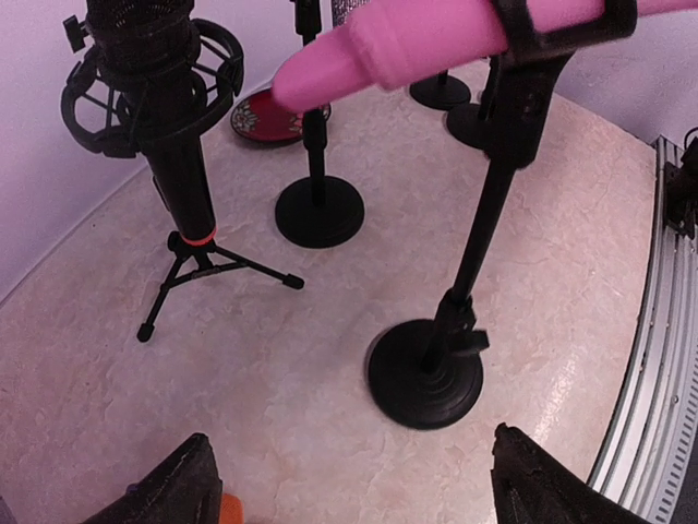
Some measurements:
Using the gripper's own axes, the move from the fingertips to the pink microphone seen at (404, 44) is 1.5 cm to the right, 10.1 cm up and 6.0 cm forward.
Measured sideways from the fingers, the position of the round-based stand seen at (473, 253) is 6.4 cm to the right.
The up/down offset of the round-based stand seen at (473, 253) from the tool axis, in the gripper's frame, is 0.5 cm up.
